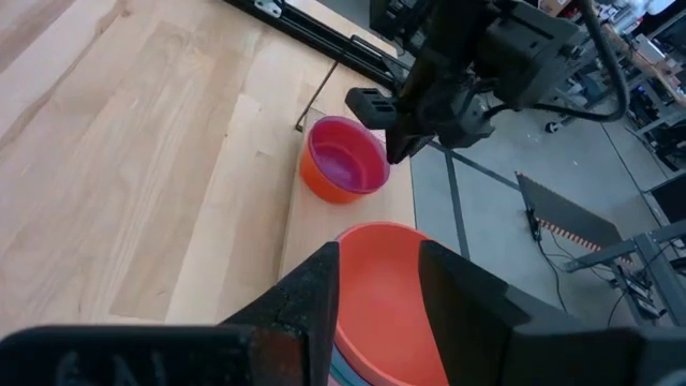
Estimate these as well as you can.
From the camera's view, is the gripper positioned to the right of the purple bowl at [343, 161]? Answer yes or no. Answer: yes
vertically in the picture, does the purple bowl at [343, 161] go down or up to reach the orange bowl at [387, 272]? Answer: down
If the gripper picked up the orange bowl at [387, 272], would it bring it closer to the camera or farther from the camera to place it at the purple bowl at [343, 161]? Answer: farther
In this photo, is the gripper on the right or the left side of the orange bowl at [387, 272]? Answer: left
